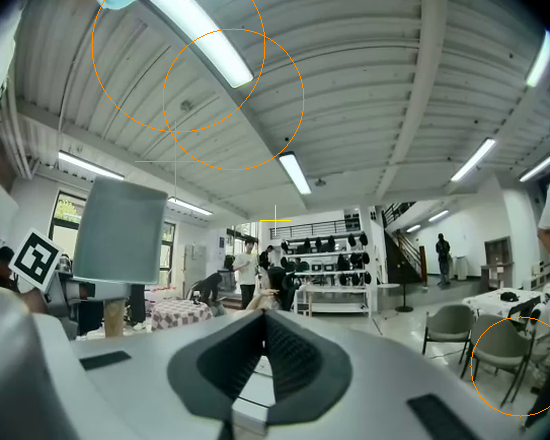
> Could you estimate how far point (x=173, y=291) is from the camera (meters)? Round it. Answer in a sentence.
Relative to the camera, point (x=173, y=291) sits at a depth of 3.7 m.
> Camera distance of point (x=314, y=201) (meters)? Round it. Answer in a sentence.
Point (x=314, y=201) lies at roughly 4.3 m from the camera.
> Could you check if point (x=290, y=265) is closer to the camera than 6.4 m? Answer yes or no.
Yes
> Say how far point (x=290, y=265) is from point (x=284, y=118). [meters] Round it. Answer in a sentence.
The vector from point (x=290, y=265) to point (x=284, y=118) has a length of 3.0 m.
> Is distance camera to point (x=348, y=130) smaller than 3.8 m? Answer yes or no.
Yes
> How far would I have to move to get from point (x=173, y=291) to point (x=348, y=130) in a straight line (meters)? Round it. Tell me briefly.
Straight-line distance, point (x=173, y=291) to point (x=348, y=130): 5.6 m.
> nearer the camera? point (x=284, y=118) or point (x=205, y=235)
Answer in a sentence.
Of point (x=205, y=235) and point (x=284, y=118), the one nearer the lens is point (x=284, y=118).
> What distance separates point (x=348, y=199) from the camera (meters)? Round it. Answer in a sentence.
From where the picture was taken, point (x=348, y=199) is about 4.0 m away.
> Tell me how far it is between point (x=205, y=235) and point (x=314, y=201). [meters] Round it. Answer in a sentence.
Point (x=314, y=201) lies at a distance from point (x=205, y=235) of about 3.8 m.
